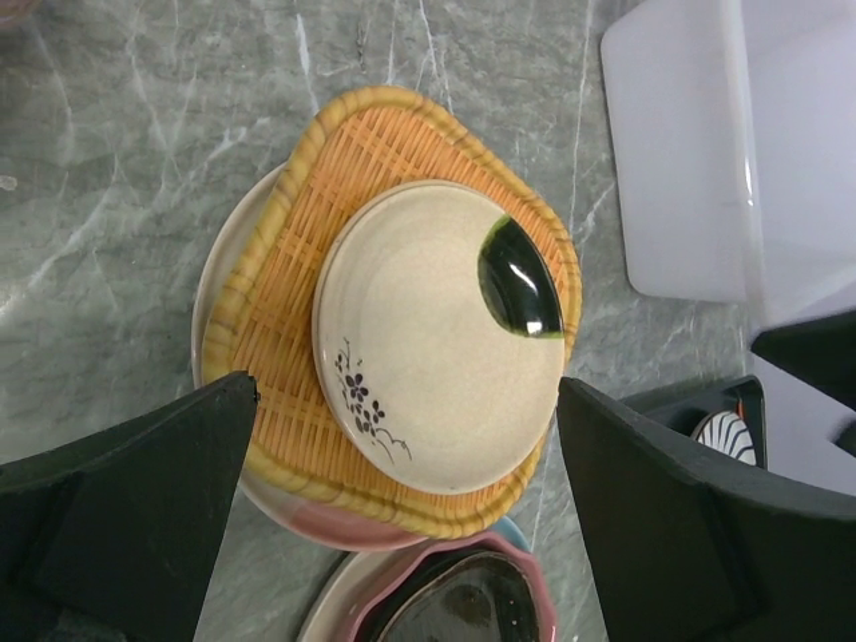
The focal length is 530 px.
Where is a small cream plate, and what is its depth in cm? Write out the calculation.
Pixel: (438, 344)
Endpoints: (381, 194), (495, 481)
Span in pixels = sqrt((495 - 381)^2 + (481 - 194)^2) = 309 px
True span: about 15.2 cm
Depth = focal length * true span / span in pixels = 530 * 15.2 / 309 = 26.1 cm
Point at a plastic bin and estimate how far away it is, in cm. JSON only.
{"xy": [732, 92], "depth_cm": 37.4}
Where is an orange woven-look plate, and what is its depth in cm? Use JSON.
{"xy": [379, 139], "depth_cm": 25.2}
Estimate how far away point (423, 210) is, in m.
0.263
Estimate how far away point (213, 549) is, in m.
0.121
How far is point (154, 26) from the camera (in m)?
0.247
